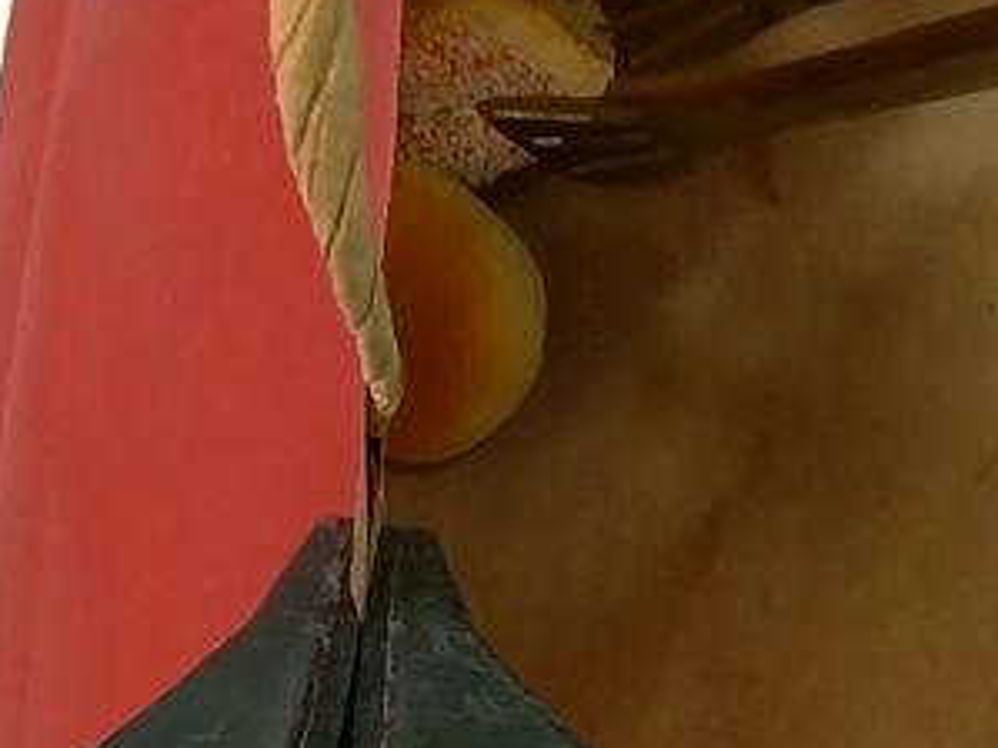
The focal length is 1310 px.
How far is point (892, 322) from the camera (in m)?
0.317
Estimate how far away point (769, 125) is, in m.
0.347
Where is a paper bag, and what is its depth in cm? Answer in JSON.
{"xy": [852, 502], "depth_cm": 30.4}
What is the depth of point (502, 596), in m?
0.365
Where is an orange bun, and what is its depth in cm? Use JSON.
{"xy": [465, 285], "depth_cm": 35.1}
